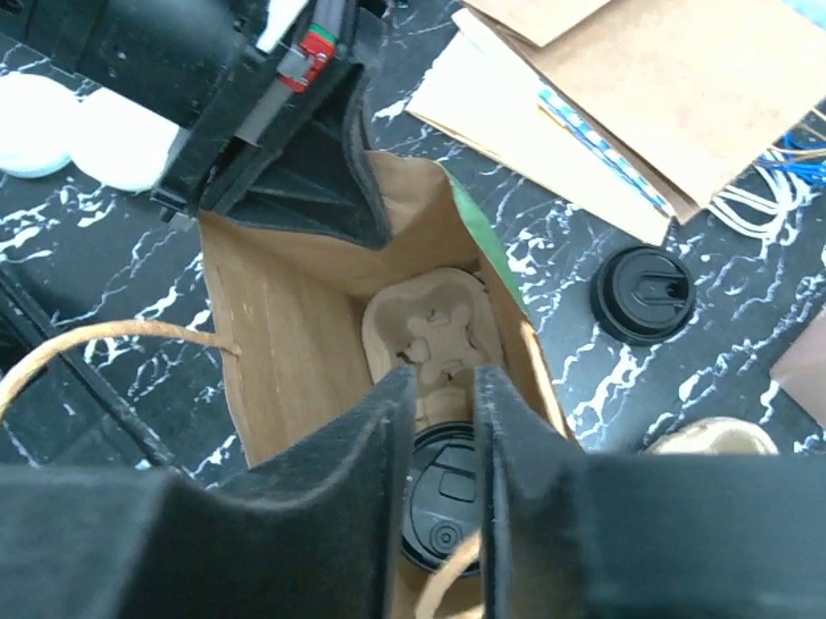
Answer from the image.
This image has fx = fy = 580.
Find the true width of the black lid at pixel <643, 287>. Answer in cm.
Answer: Roughly 8.7 centimetres.
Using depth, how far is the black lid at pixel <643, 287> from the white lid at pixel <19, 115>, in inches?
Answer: Roughly 22.0 inches.
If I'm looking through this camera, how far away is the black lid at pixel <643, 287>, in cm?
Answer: Roughly 48.8 centimetres.
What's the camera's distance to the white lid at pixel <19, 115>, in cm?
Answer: Roughly 49.0 centimetres.
